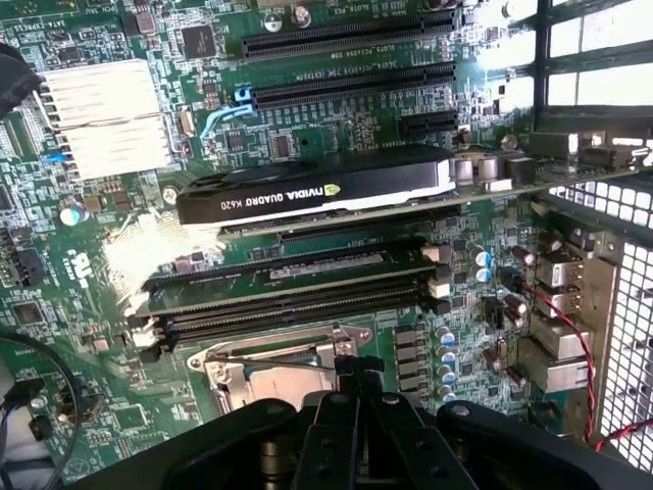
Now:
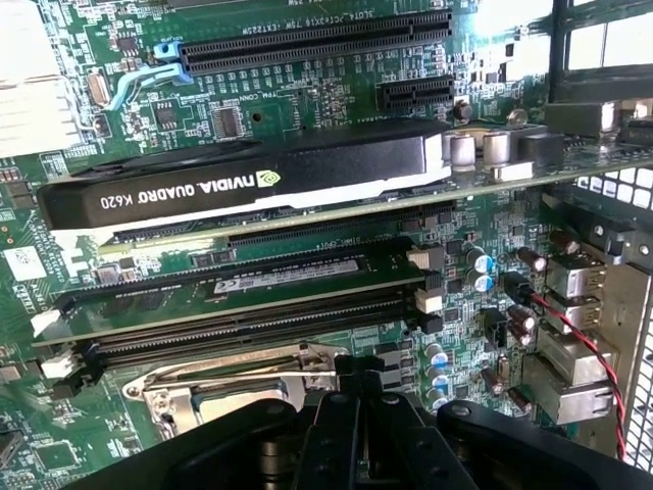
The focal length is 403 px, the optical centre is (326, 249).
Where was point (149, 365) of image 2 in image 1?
[210, 341]
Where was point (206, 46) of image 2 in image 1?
[271, 90]
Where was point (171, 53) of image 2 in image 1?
[247, 97]
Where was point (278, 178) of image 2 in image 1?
[338, 189]
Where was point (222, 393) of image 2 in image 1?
[269, 365]
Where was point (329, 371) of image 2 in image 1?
[356, 348]
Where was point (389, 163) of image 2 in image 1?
[412, 179]
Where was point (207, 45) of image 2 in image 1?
[272, 90]
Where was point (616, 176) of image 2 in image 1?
[583, 187]
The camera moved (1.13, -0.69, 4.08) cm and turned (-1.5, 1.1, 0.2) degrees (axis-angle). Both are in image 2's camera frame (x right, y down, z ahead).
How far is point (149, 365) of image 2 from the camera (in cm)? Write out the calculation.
Match in image 1: (210, 341)
Lens distortion: small
Corrected for the turn = (210, 341) rotated by (1.5, -1.1, -0.2) degrees = (203, 331)
Parallax in x = 203 - 149 = 54 px
Pixels from centre = 203 - 326 = -123 px
Depth = (focal length * move right - pixels from centre * move ahead) / parallax = (403 * 1.13 - (-123) * 4.08) / 54 = (455.39 - (-501.84)) / 54 = 957.23 / 54 = 17.7 cm
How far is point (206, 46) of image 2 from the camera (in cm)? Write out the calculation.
Match in image 1: (271, 90)
Lens distortion: small
Corrected for the turn = (271, 90) rotated by (1.5, -1.1, -0.2) degrees = (262, 77)
Parallax in x = 262 - 206 = 56 px
Pixels from centre = 262 - 326 = -64 px
Depth = (focal length * move right - pixels from centre * move ahead) / parallax = (403 * 1.13 - (-64) * 4.08) / 56 = (455.39 - (-261.12)) / 56 = 716.51 / 56 = 12.8 cm
